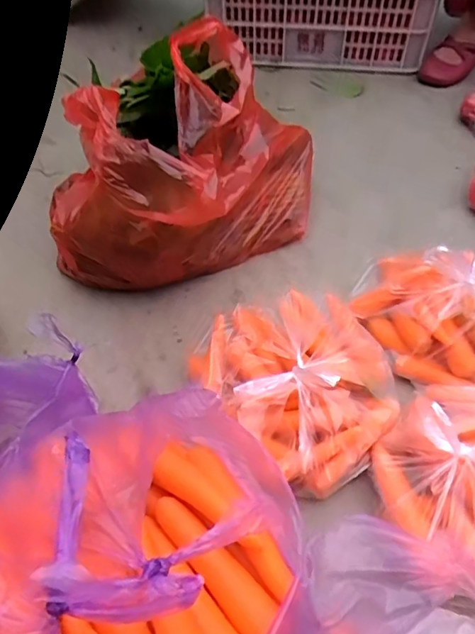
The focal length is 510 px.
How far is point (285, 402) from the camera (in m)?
0.623
